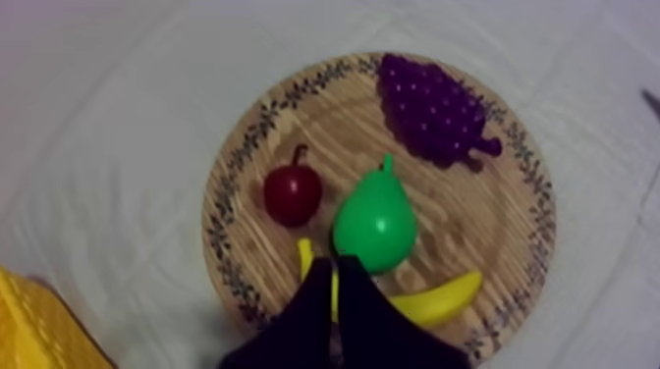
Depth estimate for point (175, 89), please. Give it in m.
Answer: 0.413
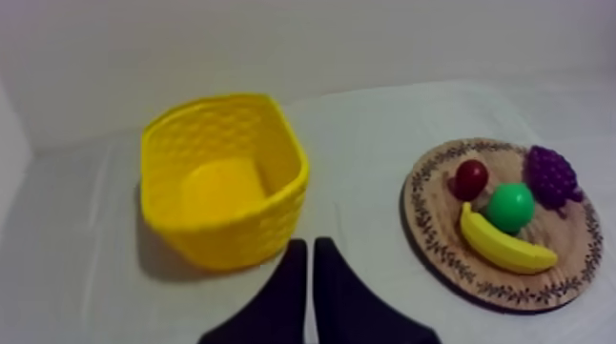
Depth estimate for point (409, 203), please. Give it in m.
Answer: 0.497
